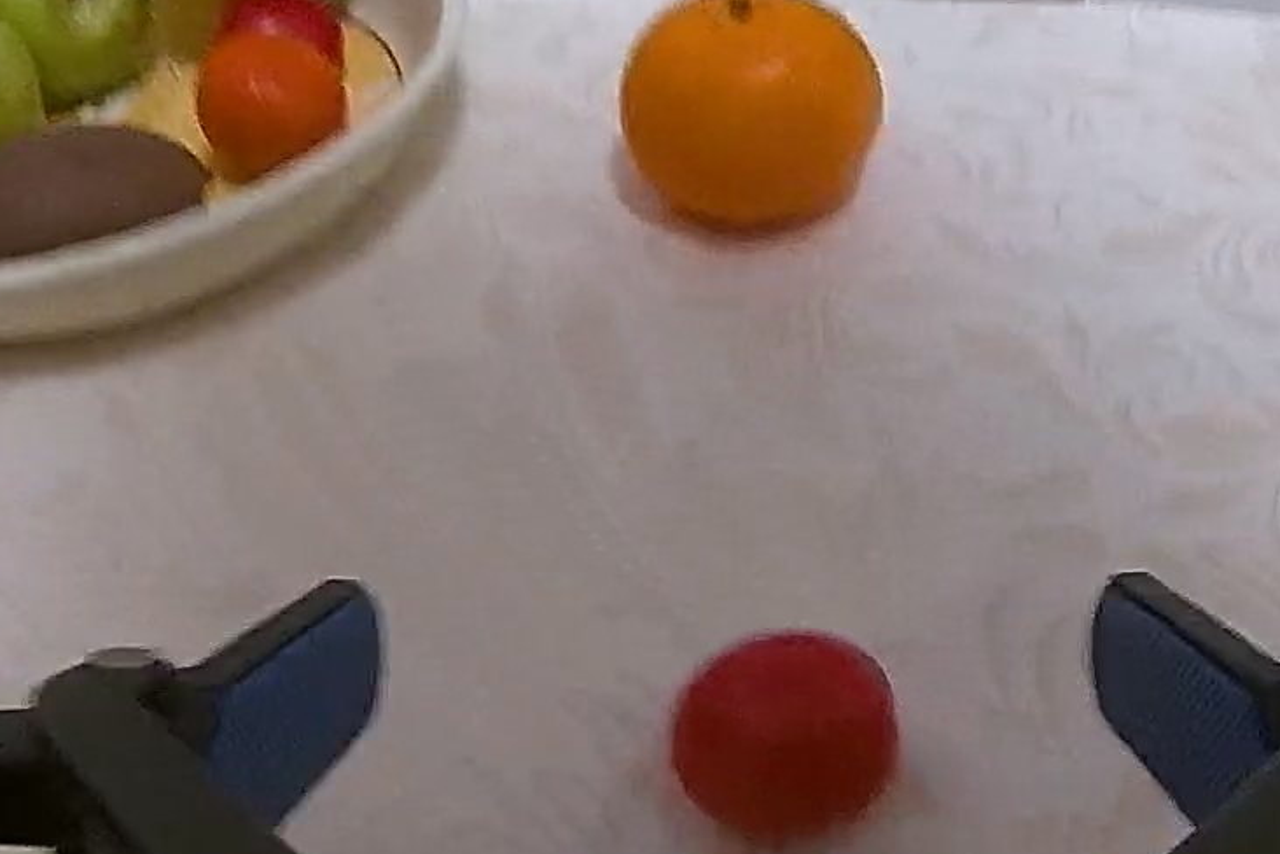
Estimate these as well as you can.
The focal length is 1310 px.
**Question:** To push the brown kiwi off the nearer of the photo's left and right edges, which side of it do I poke, right or left?
**Answer:** right

**Question:** Adding atmospheric haze in post, where far objects fade toward gray, which of the red fruit located at (784, 735) or the big orange located at (749, 105) would keep more of its original color?
**Answer:** the red fruit

**Question:** Suppose wrapping paper unrolled sideways across the frame reached the big orange located at (749, 105) first and the brown kiwi second. Which edge, right or left, did it start at?
**Answer:** right

**Question:** If a flash went off at the camera, which object would its light reach last, the red fruit located at (784, 735) or the big orange located at (749, 105)?
**Answer:** the big orange

